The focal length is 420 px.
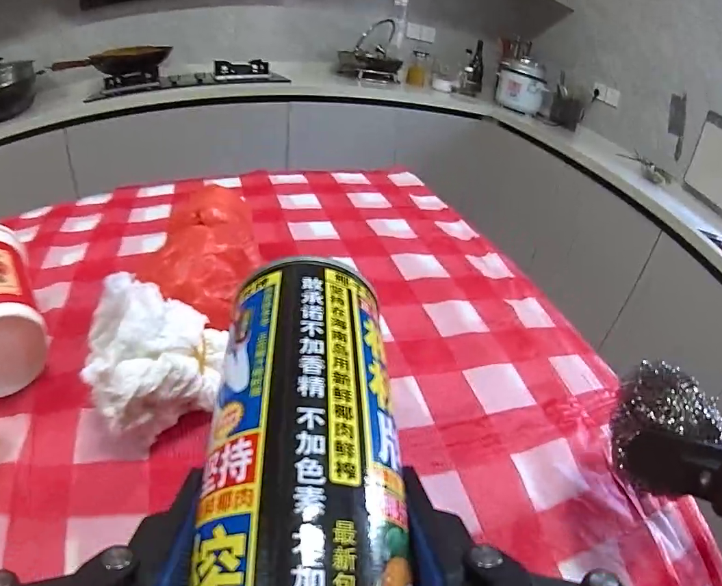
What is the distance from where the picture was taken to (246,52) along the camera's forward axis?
1.67m

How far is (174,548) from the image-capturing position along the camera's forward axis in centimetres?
6.8

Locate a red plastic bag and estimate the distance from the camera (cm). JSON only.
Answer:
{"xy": [213, 254], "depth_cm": 20.7}

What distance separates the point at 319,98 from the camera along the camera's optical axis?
1.42m

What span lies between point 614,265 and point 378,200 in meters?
1.16

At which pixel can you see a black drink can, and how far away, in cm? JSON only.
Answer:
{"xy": [305, 452], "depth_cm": 8.4}

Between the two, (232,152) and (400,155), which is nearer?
(232,152)

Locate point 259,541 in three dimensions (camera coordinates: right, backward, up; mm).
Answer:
(-19, -69, -48)

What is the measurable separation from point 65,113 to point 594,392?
61.40 inches

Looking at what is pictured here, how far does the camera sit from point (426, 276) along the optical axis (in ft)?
0.95

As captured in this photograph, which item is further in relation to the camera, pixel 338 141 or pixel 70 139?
pixel 338 141

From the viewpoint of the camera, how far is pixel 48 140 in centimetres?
108.0

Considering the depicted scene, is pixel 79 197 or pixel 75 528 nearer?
pixel 75 528

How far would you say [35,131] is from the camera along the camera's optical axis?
1.06 metres

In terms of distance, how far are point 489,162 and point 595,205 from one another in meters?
0.57

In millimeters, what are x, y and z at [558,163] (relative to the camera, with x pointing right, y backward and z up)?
(725, -1370, 495)

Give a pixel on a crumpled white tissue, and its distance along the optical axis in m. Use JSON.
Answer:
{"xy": [148, 363], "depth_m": 0.134}

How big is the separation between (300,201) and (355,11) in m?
1.86

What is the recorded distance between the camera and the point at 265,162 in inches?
58.18

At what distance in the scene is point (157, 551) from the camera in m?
0.07

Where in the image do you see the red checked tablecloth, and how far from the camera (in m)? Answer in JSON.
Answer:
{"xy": [483, 329], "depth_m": 0.252}
